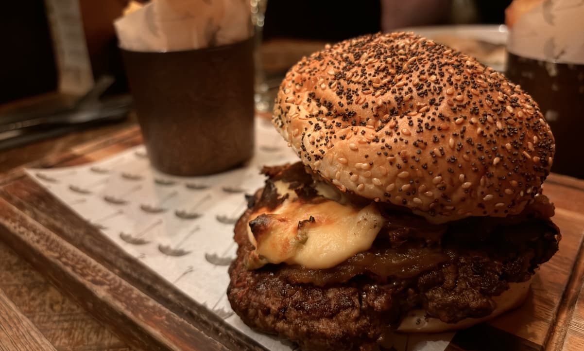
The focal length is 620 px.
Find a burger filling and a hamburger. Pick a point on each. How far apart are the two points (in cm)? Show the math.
Burger filling: at (392, 246), depth ≈ 23.7 cm
Hamburger: at (395, 199), depth ≈ 22.8 cm
Gap in the image plane ≈ 1.9 cm
Depth gap = 23.7 − 22.8 = 0.9 cm
Total distance = √(gap in the image plane² + depth gap²) = √(1.9² + 0.9²) = 2.1 cm
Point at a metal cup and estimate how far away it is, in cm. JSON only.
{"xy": [195, 107], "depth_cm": 36.4}
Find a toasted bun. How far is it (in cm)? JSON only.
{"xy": [415, 126], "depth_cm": 22.7}
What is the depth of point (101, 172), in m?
0.387
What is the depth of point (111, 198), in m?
0.353
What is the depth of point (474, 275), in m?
0.235
